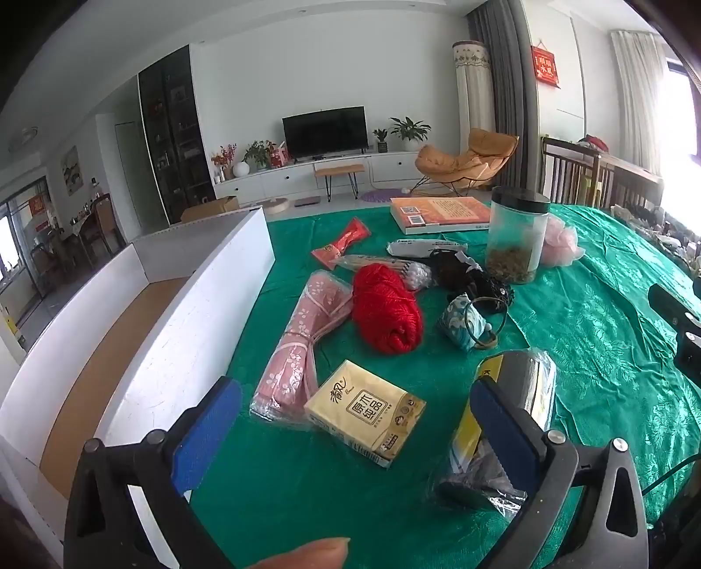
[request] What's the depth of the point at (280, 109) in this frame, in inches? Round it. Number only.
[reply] 93
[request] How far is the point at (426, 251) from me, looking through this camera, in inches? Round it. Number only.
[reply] 15
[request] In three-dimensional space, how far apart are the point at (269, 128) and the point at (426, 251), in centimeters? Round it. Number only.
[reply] 301
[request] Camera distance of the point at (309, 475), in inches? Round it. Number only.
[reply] 7
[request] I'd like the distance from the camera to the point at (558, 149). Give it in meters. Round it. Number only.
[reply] 1.62
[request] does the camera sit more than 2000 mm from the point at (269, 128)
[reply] yes
